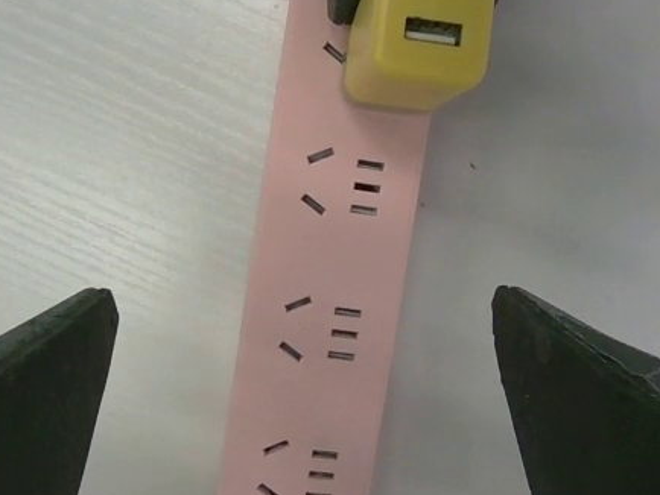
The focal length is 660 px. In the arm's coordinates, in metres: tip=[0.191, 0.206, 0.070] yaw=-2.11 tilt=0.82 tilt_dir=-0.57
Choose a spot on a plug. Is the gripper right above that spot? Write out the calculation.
Plug: at (425, 17)
Going straight down, the gripper lands at: (298, 277)
Error right in the picture: about 0.025 m
Error up in the picture: about 0.061 m
Picture right, in the arm's axes = (cos(yaw), sin(yaw)) = (cos(-2.11), sin(-2.11)) = (-0.513, -0.858)
Picture up, in the arm's axes = (-sin(yaw), cos(yaw)) = (0.858, -0.513)
Move = error right * picture right + error up * picture up = 0.025 * (-0.513, -0.858) + 0.061 * (0.858, -0.513) = (0.040, -0.053) m
New position = tip + move = (0.191, 0.206) + (0.040, -0.053) = (0.231, 0.153) m
Distance to move = sqrt(0.040^2 + (-0.053)^2) = 0.066 m
Lined up (within 0.02 m)? 0.066 >= 0.02, so no
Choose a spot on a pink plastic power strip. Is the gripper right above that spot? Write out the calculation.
Pink plastic power strip: at (344, 158)
Going straight down, the gripper lands at: (298, 277)
Error right in the picture: about 0.013 m
Error up in the picture: about 0.033 m
Picture right, in the arm's axes = (cos(yaw), sin(yaw)) = (cos(-2.11), sin(-2.11)) = (-0.513, -0.858)
Picture up, in the arm's axes = (-sin(yaw), cos(yaw)) = (0.858, -0.513)
Move = error right * picture right + error up * picture up = 0.013 * (-0.513, -0.858) + 0.033 * (0.858, -0.513) = (0.022, -0.028) m
New position = tip + move = (0.191, 0.206) + (0.022, -0.028) = (0.213, 0.178) m
Distance to move = sqrt(0.022^2 + (-0.028)^2) = 0.036 m
Lined up (within 0.02 m)? 0.036 >= 0.02, so no
